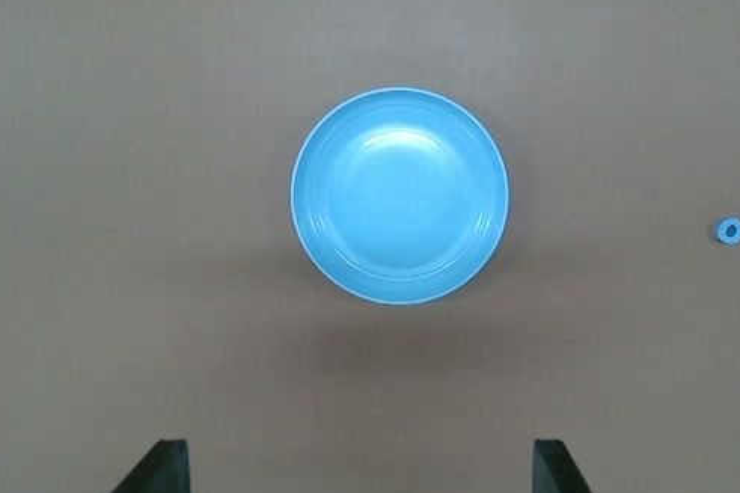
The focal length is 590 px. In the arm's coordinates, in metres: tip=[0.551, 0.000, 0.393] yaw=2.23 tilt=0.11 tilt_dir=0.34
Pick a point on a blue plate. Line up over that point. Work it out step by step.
Blue plate: pixel (400, 186)
Spot straight below the gripper: (403, 215)
Gap right in the picture ≈ -0.002 m
Gap up in the picture ≈ 0.028 m
Picture right, in the arm's axes = (cos(yaw), sin(yaw)) = (cos(2.23), sin(2.23)) = (-0.612, 0.790)
Picture up, in the arm's axes = (-sin(yaw), cos(yaw)) = (-0.790, -0.612)
Move = gap right × picture right + gap up × picture up = -0.002 × (-0.612, 0.790) + 0.028 × (-0.790, -0.612) = (-0.021, -0.019) m
Goal = tip + move = (0.551, 0.000) + (-0.021, -0.019) = (0.530, -0.019) m
Length of the move = √((-0.021)² + (-0.019)²) = 0.028 m
Lined up already (within 0.02 m)? 0.028 ≥ 0.02, so no
